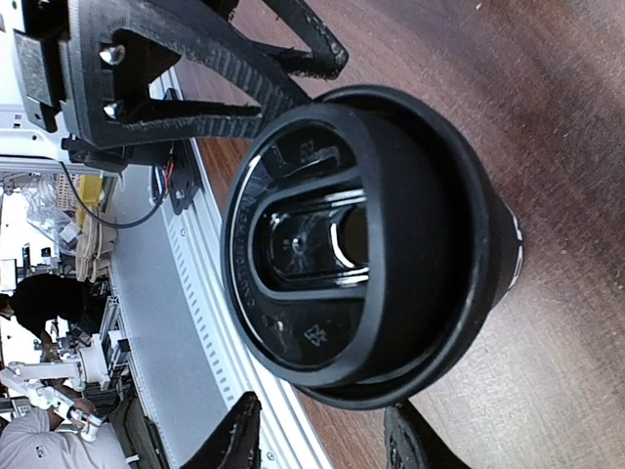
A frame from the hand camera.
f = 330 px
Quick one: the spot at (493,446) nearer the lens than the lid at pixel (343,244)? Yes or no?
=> no
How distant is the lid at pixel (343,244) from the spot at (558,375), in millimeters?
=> Estimated: 148 mm.
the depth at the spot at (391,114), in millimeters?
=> About 76 mm.
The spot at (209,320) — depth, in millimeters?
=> Estimated at 353 mm.
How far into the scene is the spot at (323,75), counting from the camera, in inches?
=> Maybe 5.1 in.
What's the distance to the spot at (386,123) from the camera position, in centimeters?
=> Its depth is about 6.9 cm.
